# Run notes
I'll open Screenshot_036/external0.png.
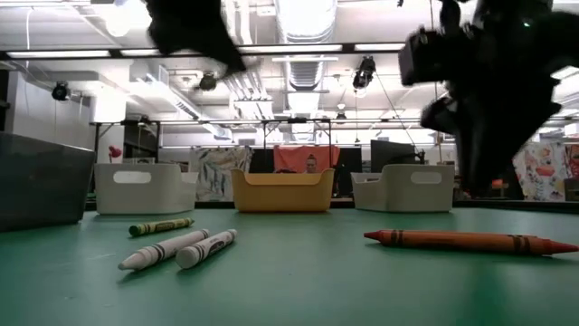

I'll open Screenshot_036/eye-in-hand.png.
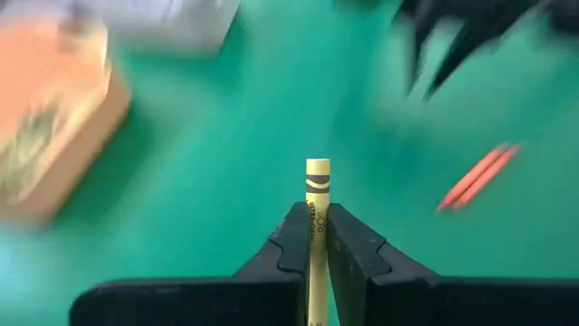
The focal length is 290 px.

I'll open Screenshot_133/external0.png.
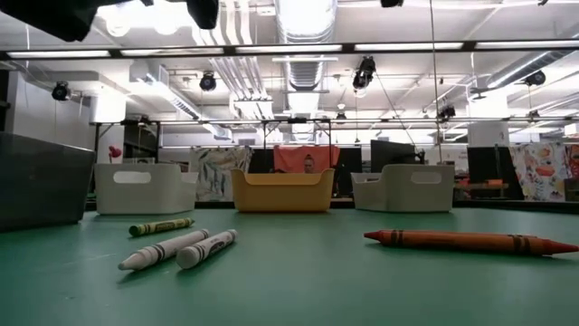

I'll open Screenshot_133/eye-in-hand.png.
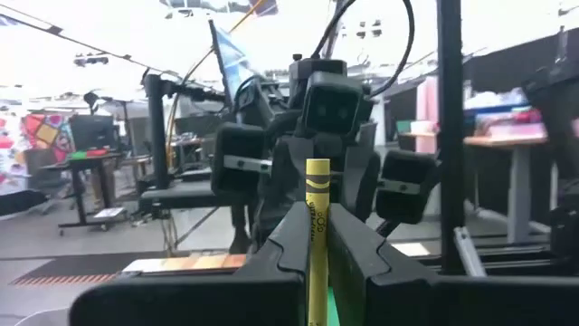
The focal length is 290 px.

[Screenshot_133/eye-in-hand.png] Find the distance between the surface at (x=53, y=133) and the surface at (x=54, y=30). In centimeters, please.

251.6 cm

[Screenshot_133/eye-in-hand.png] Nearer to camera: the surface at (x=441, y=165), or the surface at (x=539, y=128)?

the surface at (x=441, y=165)

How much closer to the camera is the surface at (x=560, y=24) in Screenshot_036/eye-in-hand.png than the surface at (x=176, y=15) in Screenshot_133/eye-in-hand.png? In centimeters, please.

350.3 cm

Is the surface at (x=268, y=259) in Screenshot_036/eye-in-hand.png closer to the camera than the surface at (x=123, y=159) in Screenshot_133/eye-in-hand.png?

yes

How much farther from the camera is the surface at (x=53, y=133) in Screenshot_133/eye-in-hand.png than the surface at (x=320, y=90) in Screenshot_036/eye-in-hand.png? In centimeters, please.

444.3 cm

